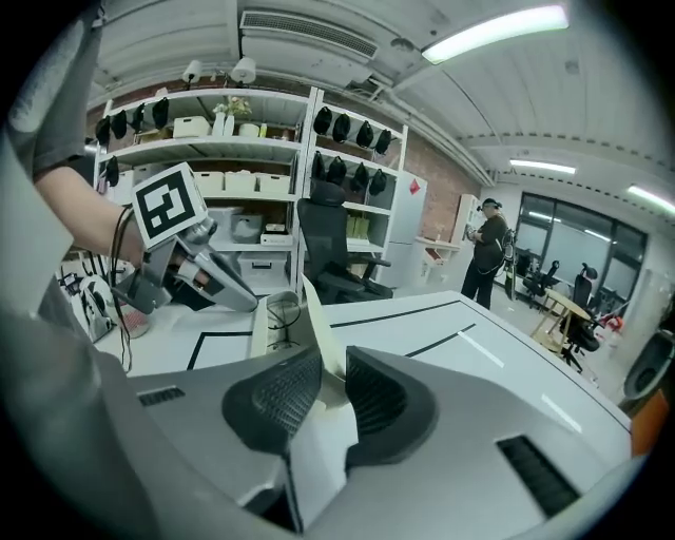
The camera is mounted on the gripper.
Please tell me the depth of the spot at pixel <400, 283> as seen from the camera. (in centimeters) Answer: I'd say 212.7 centimeters.
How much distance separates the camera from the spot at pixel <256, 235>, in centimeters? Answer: About 124.2 centimeters.
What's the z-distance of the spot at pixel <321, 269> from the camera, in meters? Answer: 1.013 meters or so.
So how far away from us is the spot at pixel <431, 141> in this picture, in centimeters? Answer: The camera is 212.2 centimeters from the spot at pixel <431, 141>.
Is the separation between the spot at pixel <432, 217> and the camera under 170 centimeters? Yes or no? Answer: no
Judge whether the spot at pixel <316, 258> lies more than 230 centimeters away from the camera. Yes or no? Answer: no
